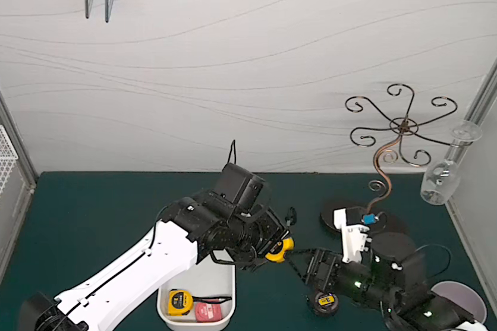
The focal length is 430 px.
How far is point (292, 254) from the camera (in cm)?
73.9
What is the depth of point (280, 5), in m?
0.905
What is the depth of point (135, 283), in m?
0.506
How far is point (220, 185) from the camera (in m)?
0.633
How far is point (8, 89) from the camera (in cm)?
104.0
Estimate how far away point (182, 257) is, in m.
0.543
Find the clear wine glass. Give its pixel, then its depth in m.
(437, 181), 0.902 m
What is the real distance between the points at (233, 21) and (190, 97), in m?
0.230
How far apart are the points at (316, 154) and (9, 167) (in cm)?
79.0
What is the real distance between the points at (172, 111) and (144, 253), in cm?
64.5
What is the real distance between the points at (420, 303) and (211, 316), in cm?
45.6
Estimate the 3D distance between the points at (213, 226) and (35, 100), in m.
0.731
